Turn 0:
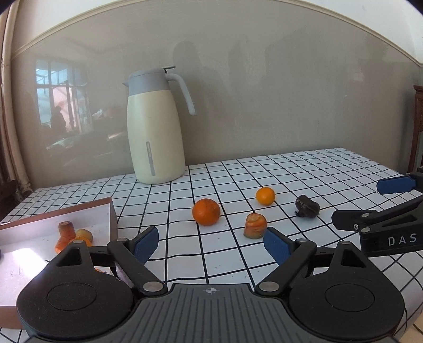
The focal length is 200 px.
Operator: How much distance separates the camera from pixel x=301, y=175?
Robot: It's about 43.0 cm away.
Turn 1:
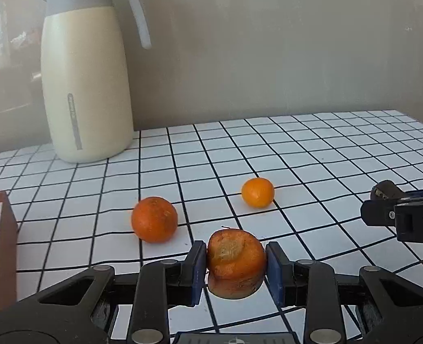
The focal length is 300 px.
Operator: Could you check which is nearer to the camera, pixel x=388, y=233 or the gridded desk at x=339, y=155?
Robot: The nearer one is pixel x=388, y=233.
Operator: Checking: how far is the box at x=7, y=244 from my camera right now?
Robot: About 22.2 cm.
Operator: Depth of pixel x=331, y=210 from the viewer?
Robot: Depth: 29.4 cm.
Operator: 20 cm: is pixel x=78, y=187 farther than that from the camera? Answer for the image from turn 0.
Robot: Yes.
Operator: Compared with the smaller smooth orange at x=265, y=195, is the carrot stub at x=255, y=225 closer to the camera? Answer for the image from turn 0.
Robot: Yes.
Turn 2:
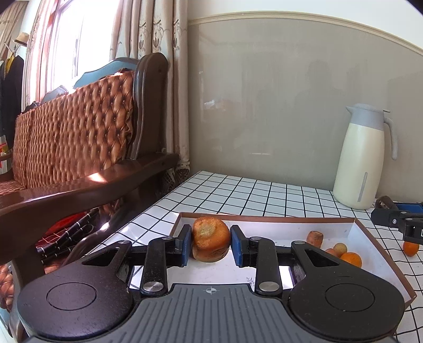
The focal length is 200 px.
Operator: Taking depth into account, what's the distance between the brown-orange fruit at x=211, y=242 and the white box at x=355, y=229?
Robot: The distance is about 30.9 cm.
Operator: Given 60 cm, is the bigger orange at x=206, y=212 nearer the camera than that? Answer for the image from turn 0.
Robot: Yes.
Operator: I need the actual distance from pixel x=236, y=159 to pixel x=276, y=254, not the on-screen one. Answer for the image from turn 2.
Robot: Estimated: 56.6 cm.
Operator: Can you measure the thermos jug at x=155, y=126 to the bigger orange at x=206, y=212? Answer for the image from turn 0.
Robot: They're about 23.5 cm apart.
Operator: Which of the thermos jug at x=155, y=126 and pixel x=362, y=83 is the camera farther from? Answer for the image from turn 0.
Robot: I think pixel x=362, y=83.
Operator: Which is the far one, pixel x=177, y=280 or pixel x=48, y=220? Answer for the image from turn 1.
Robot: It's pixel x=48, y=220.
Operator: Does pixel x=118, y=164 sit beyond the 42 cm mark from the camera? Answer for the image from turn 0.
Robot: Yes.
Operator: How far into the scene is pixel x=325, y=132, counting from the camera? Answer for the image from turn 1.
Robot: Roughly 48.1 cm.
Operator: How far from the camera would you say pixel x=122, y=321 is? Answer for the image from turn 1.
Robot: 18.4 cm.
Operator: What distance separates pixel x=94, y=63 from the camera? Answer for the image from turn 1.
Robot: Estimated at 36.0 cm.
